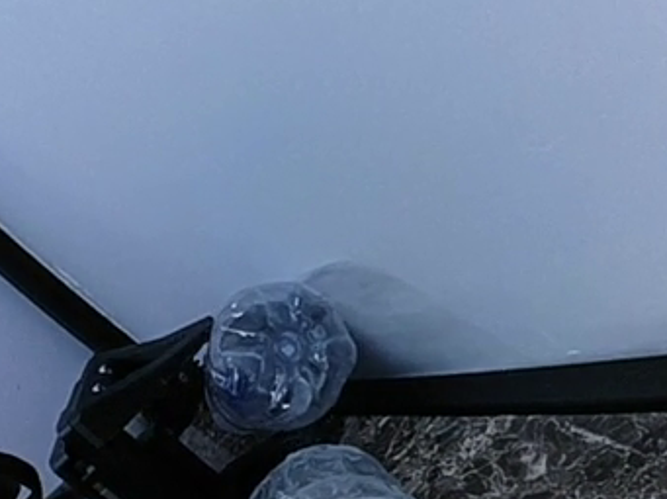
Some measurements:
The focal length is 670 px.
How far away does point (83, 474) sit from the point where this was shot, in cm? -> That's 28.7 cm.
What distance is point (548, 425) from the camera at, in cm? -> About 23.3 cm from the camera.
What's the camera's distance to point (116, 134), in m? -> It's 0.323 m away.
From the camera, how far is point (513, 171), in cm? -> Depth: 20.6 cm.
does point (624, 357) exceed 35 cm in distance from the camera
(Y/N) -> N
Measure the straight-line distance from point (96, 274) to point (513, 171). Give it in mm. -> Around 412 mm, point to point.
